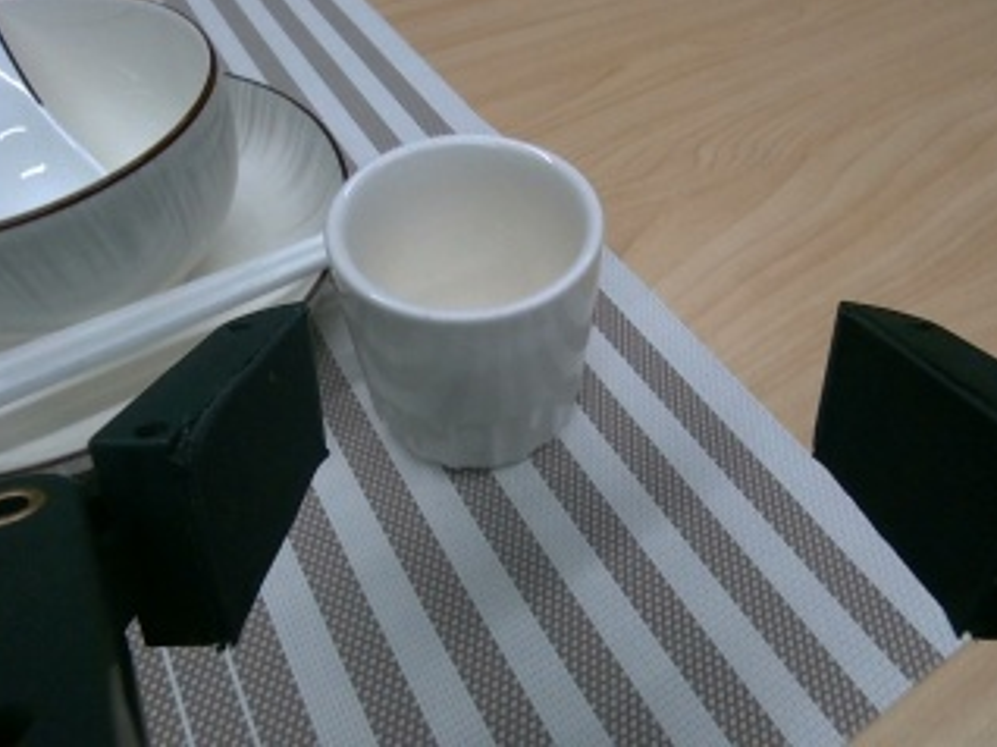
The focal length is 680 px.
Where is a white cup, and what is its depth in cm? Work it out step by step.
Pixel: (468, 218)
Opposite edges: (465, 136), (465, 466)
Size in the image = 466 - 136 = 330 px
Real size ≈ 8.6 cm
Distance from the camera = focal length * real size / size in the image = 680 * 8.6 / 330 = 17.7 cm
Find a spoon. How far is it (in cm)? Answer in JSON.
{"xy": [39, 164], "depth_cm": 20.4}
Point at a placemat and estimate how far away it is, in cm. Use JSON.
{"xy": [634, 591], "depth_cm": 17.4}
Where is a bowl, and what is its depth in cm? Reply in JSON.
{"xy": [4, 277], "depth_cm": 15.3}
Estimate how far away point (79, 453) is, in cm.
16.3
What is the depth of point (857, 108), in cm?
30.8
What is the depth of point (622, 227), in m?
0.26
